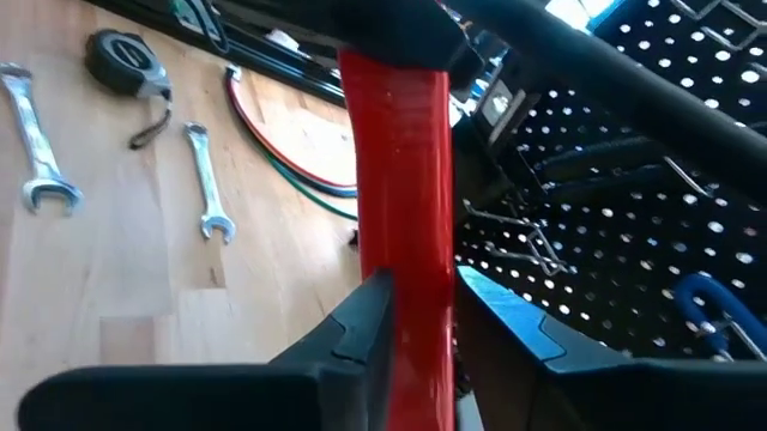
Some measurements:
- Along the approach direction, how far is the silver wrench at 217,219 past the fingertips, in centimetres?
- approximately 22.9 cm
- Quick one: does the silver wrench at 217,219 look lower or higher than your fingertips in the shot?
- higher
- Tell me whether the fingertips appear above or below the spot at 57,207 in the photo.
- below
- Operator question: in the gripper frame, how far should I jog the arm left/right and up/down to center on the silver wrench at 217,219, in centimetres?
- 16.7 cm to the left and 7.0 cm down
